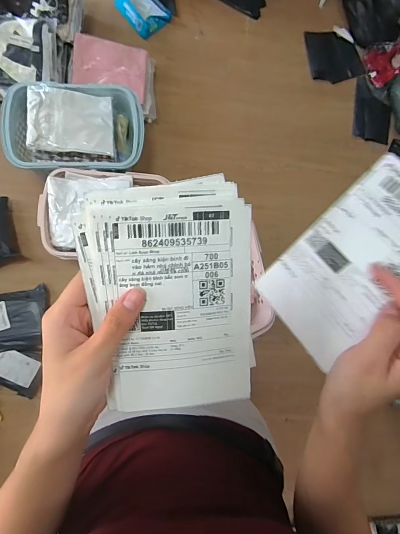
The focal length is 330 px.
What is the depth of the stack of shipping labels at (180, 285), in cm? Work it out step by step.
Endpoints: (171, 182), (170, 408)
True span ≈ 16.5 cm
Apparent span = √((171 − 170)² + (408 − 182)²) = 226 px
Depth = focal length × true span ÷ apparent span = 330 × 16.5 ÷ 226 = 24.1 cm
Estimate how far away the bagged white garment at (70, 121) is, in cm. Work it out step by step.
Endpoints: (26, 121), (113, 121)
True span ≈ 29.0 cm
Apparent span = 113 − 26 = 87 px
Depth = focal length × true span ÷ apparent span = 330 × 29.0 ÷ 87 = 110.0 cm
